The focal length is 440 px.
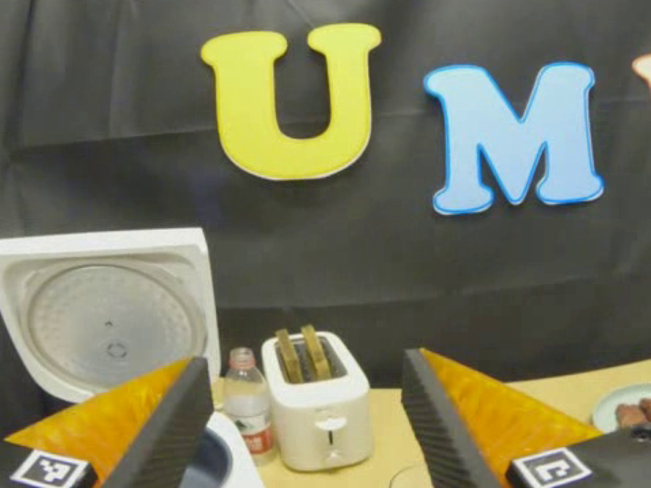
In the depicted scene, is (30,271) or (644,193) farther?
(644,193)

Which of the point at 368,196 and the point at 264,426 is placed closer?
the point at 264,426

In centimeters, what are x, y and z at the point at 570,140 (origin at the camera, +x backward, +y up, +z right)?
(-73.0, 20.6, 48.1)

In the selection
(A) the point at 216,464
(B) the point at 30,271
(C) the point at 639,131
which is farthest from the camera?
(C) the point at 639,131

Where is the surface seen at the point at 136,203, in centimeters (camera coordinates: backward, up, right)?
(-85.0, 8.7, -39.7)

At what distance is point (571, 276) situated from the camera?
0.786m

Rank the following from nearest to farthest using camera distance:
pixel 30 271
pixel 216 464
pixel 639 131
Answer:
1. pixel 30 271
2. pixel 216 464
3. pixel 639 131

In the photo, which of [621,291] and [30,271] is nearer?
[30,271]

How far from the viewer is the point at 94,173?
2.766 ft

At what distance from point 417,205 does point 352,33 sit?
398 millimetres

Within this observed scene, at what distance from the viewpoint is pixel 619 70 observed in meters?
0.679

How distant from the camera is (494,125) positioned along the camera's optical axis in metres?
0.748

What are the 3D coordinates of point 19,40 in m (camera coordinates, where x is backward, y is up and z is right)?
(-0.779, 0.545, -0.778)

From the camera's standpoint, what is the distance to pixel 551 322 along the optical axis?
81.3 cm

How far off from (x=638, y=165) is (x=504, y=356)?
0.525m

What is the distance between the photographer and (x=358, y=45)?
741mm

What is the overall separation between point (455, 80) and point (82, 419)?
81.6cm

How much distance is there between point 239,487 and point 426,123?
0.721 m

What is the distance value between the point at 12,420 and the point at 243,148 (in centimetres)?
94.0

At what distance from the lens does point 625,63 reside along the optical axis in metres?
0.672

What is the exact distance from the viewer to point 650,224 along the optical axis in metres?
0.732

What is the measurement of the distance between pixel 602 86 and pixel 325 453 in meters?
0.891

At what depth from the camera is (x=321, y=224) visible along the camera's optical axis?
83.0 centimetres
